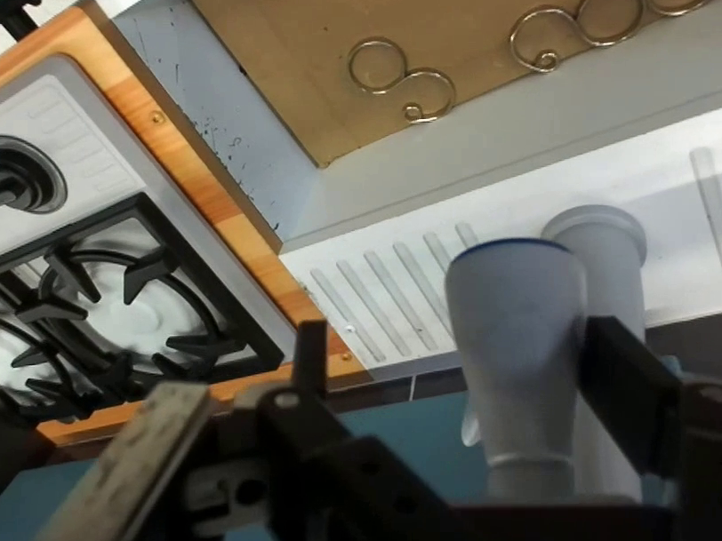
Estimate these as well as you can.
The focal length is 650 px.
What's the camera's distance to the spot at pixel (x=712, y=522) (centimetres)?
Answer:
8.1 cm
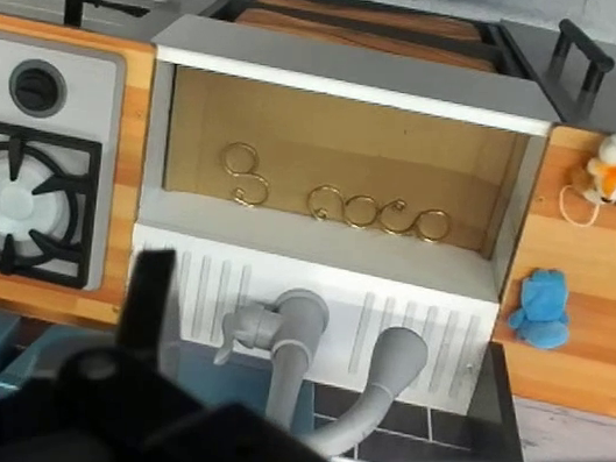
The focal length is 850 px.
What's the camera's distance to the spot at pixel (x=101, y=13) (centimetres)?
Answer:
80.3 cm
